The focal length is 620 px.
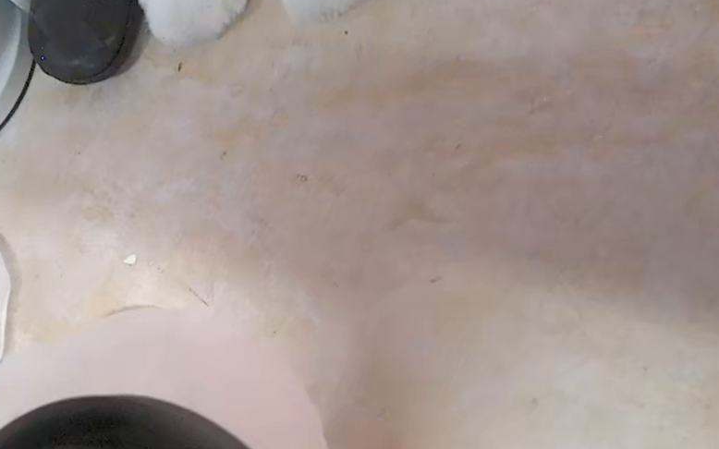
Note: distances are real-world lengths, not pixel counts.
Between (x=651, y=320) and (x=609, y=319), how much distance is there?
0.042ft

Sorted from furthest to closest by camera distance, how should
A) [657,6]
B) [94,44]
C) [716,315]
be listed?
[94,44] → [657,6] → [716,315]

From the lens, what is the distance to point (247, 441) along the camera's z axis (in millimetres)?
99

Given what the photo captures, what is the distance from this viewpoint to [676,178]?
0.270 m

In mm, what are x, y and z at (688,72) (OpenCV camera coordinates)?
(117, -49, 282)

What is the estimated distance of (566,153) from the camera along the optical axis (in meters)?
0.282

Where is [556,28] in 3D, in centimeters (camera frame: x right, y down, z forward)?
(7.5, -7.2, 29.9)

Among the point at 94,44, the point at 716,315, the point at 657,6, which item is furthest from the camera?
the point at 94,44

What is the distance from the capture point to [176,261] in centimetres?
30.8

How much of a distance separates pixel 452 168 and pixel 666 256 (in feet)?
0.275

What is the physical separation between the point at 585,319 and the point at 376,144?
4.35 inches

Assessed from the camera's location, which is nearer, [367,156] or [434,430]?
[434,430]

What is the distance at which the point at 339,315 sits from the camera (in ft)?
0.923

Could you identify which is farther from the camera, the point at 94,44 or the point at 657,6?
the point at 94,44

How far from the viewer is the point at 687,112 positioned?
0.910 ft

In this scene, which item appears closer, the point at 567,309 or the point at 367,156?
the point at 567,309

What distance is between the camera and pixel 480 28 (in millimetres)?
308

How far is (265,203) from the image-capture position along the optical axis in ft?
1.004

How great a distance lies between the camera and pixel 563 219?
10.79 inches

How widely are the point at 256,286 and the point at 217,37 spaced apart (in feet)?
0.422

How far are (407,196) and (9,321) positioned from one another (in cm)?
22.9

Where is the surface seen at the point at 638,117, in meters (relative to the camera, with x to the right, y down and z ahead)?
(0.101, -0.034, 0.281)

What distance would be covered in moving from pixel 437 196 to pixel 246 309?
97mm
